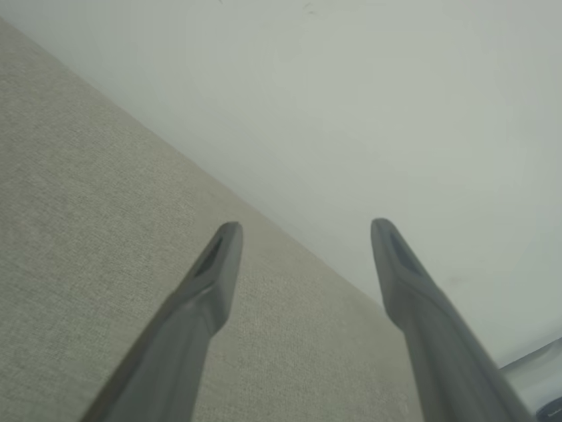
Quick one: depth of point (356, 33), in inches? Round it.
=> Roughly 21in from the viewpoint.
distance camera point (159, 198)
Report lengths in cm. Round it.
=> About 34cm from the camera.
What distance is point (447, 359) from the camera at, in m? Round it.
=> 0.06m.
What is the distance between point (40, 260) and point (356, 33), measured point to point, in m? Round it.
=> Close to 0.53m.
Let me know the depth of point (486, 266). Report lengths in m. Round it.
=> That's 0.81m.
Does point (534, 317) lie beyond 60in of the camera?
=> no
